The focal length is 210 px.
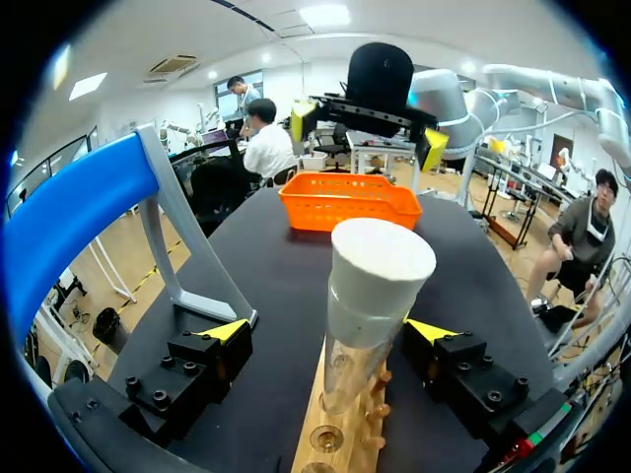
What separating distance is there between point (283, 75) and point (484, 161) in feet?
15.753

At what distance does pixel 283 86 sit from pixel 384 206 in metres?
5.446

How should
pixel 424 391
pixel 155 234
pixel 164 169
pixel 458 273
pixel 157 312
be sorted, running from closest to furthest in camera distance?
1. pixel 164 169
2. pixel 424 391
3. pixel 155 234
4. pixel 157 312
5. pixel 458 273

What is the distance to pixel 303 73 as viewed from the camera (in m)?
3.740

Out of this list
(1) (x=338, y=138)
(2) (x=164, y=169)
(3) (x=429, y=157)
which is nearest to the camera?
(3) (x=429, y=157)

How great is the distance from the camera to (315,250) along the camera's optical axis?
39.7 centimetres

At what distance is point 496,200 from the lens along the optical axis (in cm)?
267.0

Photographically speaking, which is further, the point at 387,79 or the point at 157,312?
the point at 157,312

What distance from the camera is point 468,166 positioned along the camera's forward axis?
70.72 inches

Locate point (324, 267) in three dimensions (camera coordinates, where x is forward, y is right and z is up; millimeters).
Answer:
(360, -1, -37)

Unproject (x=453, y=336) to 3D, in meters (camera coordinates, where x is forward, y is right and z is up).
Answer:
(0.073, 0.055, -0.039)

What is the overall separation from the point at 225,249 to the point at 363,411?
1.261 feet

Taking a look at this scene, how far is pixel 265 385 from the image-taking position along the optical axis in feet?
0.637

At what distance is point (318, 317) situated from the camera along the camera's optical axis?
0.276 meters

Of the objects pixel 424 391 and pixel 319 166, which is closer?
pixel 424 391

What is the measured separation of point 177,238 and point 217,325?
2207mm

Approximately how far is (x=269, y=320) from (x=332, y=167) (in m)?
3.583

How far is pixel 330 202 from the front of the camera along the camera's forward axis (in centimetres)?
39.2

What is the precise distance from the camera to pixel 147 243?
1838mm

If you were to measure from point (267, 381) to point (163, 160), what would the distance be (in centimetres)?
26.3

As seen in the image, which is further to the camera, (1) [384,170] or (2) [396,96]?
(1) [384,170]

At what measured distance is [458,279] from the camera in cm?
31.9

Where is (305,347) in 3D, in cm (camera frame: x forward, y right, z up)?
(23.9, -2.5, -12.6)
